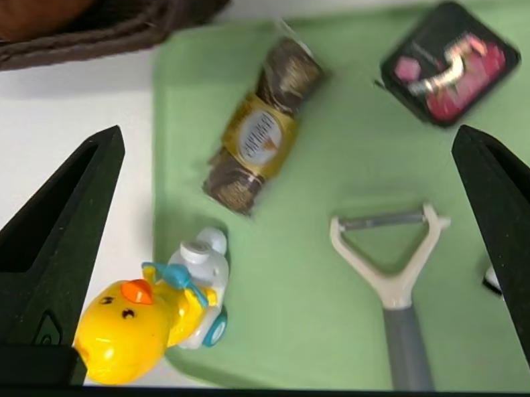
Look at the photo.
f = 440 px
The true width of the chocolate packet seen at column 259, row 136 is 4.4cm.
The length of the chocolate packet seen at column 259, row 136 is about 11.4cm.
The camera depth at the chocolate packet seen at column 259, row 136 is 27.0cm.
